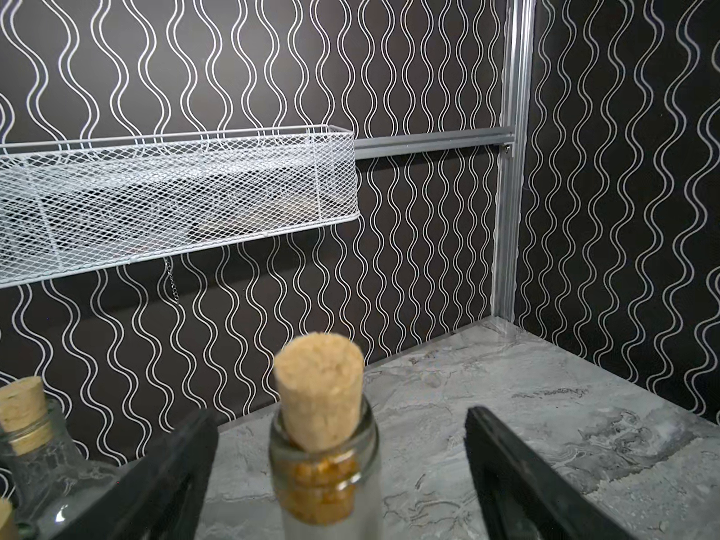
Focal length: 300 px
From the current fingertip position, the cork located at (319,374) is reached by moving 0.2 inches to the left, 1.4 inches up and 0.5 inches back.
